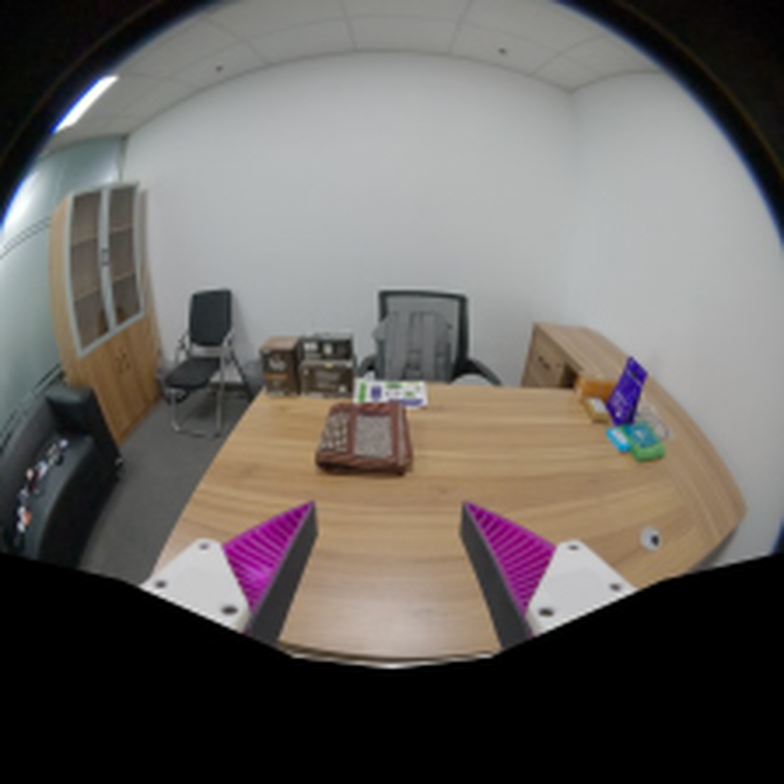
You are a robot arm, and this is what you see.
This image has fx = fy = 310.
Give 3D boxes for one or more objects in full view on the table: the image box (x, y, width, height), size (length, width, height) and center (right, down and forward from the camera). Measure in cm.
- brown patterned bag: [315, 402, 98, 70]; [18.4, 16.2, 5.2]; [-5.4, 9.8, 63.5] cm

